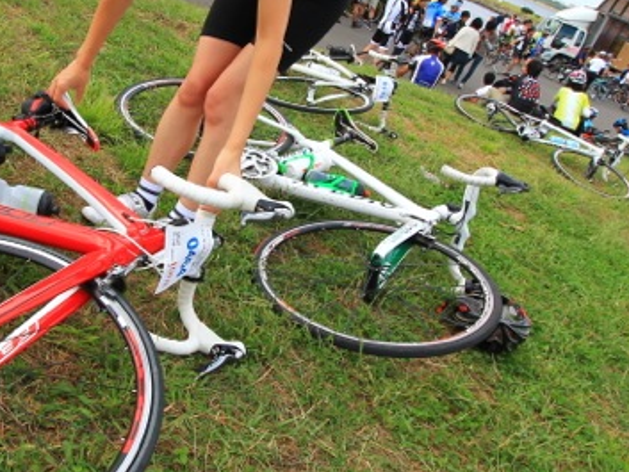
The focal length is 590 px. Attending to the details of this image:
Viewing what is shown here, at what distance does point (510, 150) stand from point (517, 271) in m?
5.05

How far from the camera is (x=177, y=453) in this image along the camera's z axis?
1906 millimetres

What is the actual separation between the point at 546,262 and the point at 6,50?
419 cm

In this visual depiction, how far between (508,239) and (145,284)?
329 cm

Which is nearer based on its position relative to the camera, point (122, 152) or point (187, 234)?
point (187, 234)

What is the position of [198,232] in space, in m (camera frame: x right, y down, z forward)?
(-0.39, -0.01, 1.92)

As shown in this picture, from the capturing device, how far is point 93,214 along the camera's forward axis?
222 centimetres

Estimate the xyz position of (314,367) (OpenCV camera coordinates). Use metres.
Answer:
(-0.02, 0.55, 2.59)

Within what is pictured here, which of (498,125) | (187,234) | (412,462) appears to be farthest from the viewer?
(498,125)

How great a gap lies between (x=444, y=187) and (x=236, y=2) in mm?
3215

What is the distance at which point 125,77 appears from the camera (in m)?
4.44

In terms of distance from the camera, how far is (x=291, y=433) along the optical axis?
2217 mm

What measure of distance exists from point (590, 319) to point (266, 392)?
264 cm

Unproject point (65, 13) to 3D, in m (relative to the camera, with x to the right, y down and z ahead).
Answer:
(-2.18, -1.95, 4.82)

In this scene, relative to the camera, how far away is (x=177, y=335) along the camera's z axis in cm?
240

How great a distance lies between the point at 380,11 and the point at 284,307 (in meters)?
21.8

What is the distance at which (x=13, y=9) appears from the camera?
436cm

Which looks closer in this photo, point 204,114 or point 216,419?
point 216,419

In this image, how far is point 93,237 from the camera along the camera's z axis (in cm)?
183

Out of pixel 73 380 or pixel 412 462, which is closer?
pixel 73 380

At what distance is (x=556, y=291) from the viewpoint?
14.6 ft

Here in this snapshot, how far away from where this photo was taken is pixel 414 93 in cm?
1032

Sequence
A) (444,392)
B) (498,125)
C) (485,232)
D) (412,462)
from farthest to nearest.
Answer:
(498,125), (485,232), (444,392), (412,462)
